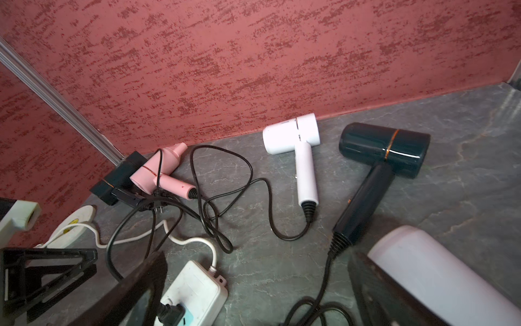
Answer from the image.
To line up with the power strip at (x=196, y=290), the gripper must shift left.
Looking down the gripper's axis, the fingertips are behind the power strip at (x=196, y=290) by 92 mm.
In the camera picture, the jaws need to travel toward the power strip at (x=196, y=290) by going down.
